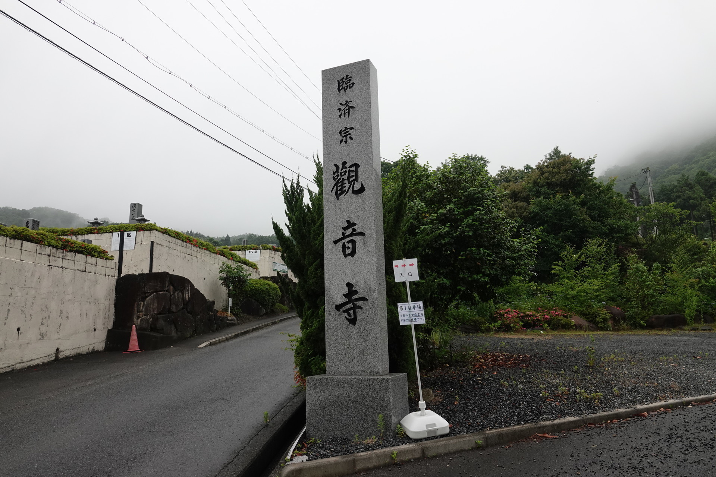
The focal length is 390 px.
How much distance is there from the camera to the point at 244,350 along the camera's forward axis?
11633 millimetres

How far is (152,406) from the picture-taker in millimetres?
6391

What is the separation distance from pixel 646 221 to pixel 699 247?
295 inches

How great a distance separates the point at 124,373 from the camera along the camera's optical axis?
28.7 feet

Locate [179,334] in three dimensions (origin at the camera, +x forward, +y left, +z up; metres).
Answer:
(13.42, 6.15, -3.29)

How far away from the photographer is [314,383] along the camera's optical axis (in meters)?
5.21

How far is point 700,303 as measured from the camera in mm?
16312

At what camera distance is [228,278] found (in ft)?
65.0

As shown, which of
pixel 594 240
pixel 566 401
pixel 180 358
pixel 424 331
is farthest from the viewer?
pixel 594 240

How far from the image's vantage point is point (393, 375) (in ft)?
17.0

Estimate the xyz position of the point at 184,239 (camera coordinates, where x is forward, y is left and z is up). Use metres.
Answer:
(17.30, 7.68, -0.06)

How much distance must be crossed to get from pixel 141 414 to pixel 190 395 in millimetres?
1058

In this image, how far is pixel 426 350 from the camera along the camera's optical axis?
734cm

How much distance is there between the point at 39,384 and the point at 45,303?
8.66 ft

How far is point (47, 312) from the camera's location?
9.73 m

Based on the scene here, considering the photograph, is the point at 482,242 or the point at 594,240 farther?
the point at 594,240

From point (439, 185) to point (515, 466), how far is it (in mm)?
6392

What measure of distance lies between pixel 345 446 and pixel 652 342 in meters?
11.1

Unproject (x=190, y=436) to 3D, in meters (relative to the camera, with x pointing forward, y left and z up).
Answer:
(5.12, 2.20, -2.60)

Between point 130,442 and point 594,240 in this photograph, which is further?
point 594,240

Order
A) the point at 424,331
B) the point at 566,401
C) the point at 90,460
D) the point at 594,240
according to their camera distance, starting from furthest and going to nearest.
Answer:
the point at 594,240
the point at 424,331
the point at 566,401
the point at 90,460

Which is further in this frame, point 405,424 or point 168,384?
point 168,384

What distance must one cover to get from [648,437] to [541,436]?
1.16 metres
